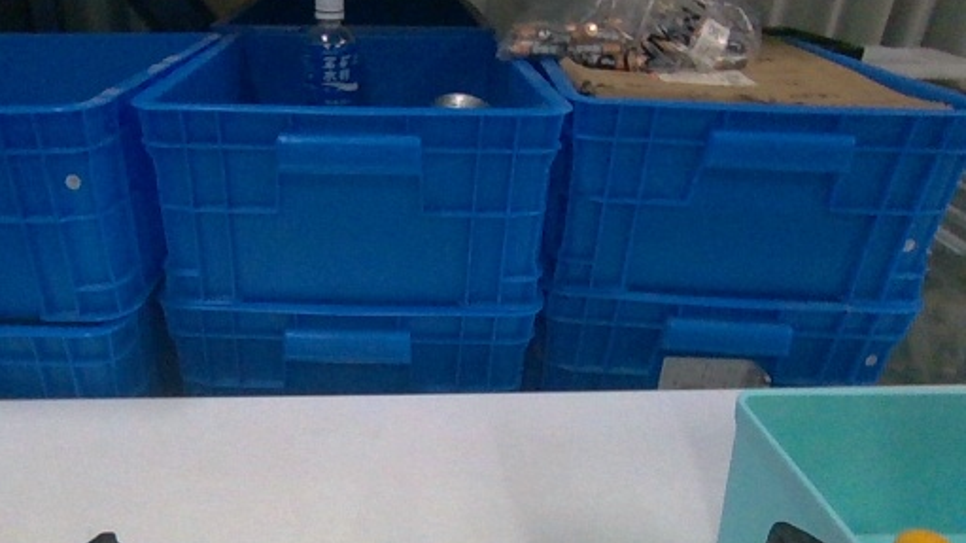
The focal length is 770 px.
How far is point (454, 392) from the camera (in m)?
0.655
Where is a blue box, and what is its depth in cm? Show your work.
Position in the image: (396, 199)
Edges: (155, 168), (549, 168)
Span in pixels = 549 - 155 = 394 px
Actual span: about 29.0 cm
Distance = focal length * actual span / span in pixels = 770 * 29.0 / 394 = 56.7 cm
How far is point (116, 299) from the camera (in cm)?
57.0
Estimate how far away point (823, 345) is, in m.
0.658
